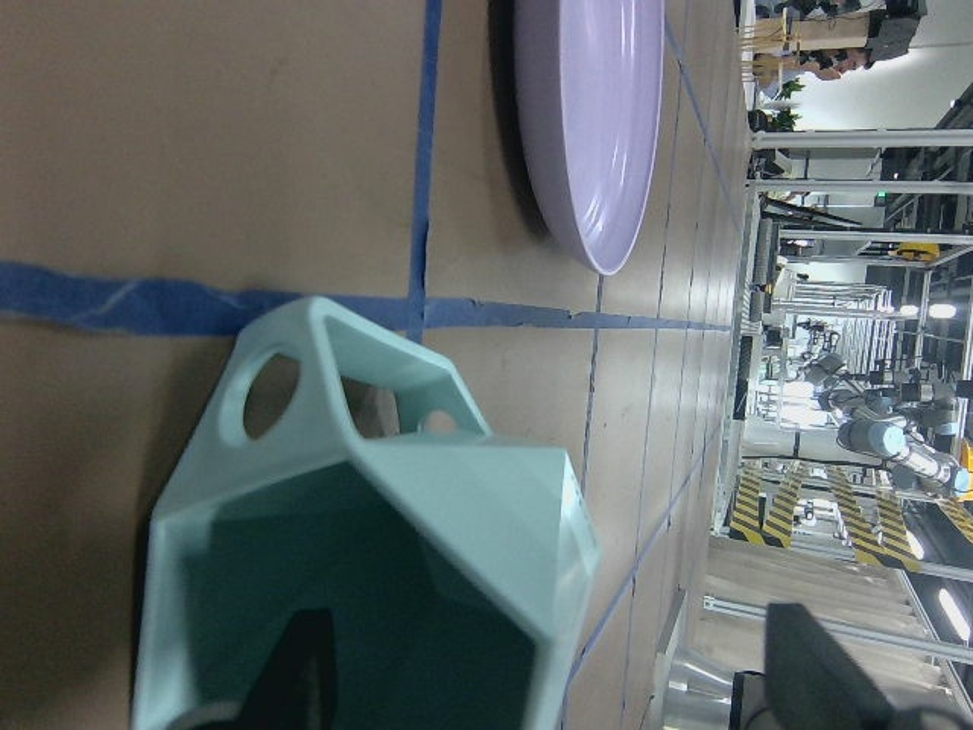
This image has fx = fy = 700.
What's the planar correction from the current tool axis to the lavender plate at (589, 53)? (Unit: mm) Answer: right 37; up 195
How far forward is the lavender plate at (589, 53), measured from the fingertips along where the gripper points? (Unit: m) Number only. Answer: 0.228
